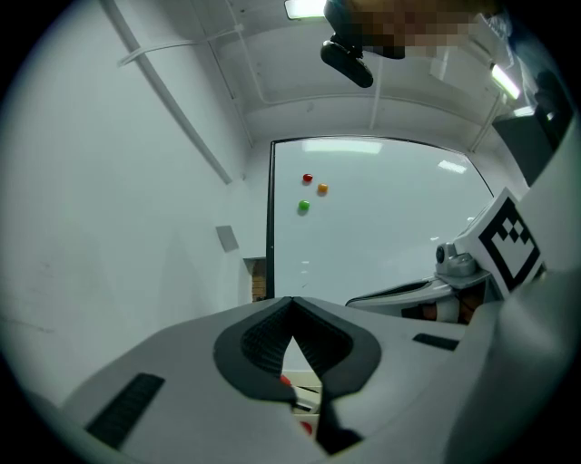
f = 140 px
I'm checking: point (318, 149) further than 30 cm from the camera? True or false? True.
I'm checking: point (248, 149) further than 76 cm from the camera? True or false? True.
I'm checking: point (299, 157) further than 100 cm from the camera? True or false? False.
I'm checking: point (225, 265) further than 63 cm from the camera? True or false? True.
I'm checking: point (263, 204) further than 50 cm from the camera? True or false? True.
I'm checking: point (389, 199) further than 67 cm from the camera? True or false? False.
